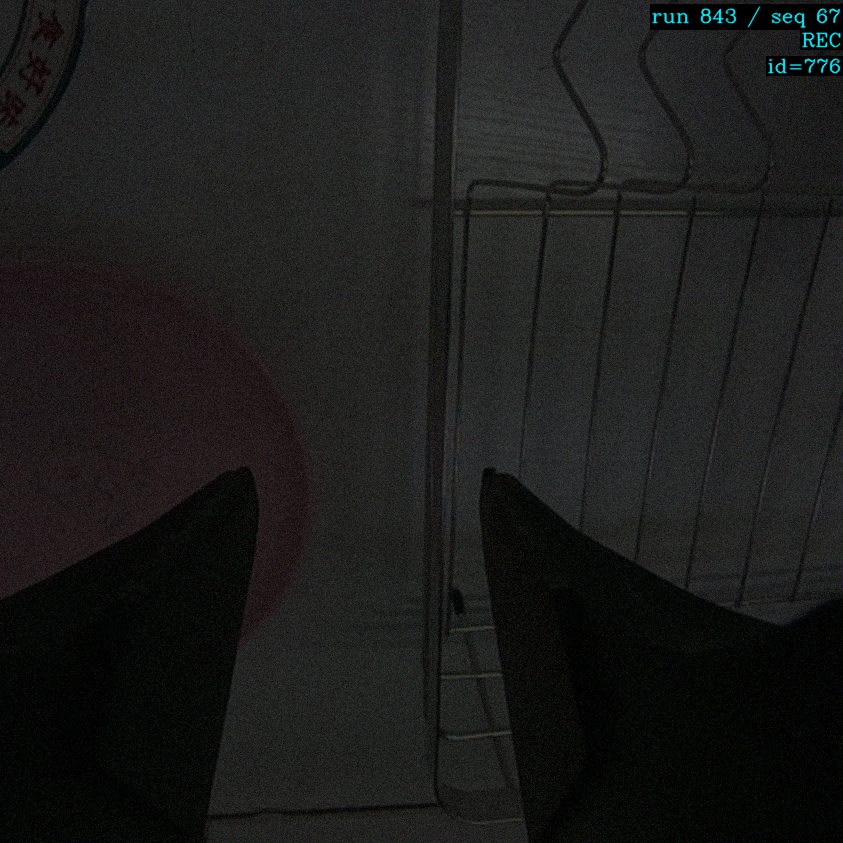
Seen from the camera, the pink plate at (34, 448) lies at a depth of 12.0 inches.
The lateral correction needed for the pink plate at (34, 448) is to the left.
